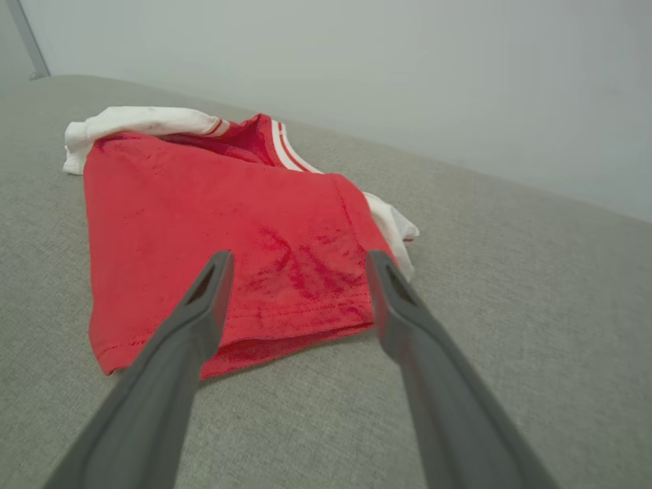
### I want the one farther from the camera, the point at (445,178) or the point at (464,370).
The point at (445,178).

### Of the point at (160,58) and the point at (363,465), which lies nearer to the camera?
The point at (363,465).

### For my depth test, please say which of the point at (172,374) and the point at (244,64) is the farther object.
The point at (244,64).

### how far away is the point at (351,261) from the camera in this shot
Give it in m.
About 0.19 metres.

